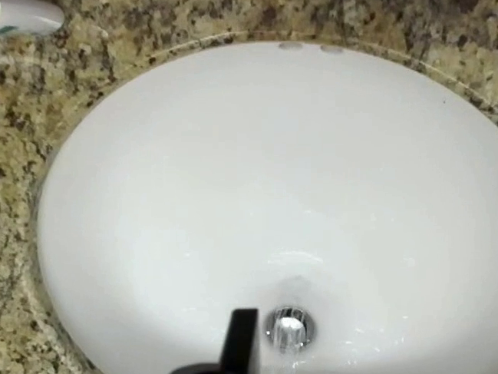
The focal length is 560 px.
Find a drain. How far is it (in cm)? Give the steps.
Position in the image: (288, 326)
Edges: (275, 309), (304, 346)
Span in pixels = √((304 − 275)² + (346 − 309)²) = 47 px
Physical span ≈ 4.1 cm
Distance = focal length × physical span ÷ span in pixels = 560 × 4.1 ÷ 47 = 48.9 cm
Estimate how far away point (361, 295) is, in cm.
44.9
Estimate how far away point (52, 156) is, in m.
0.417
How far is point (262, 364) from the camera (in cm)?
48.1
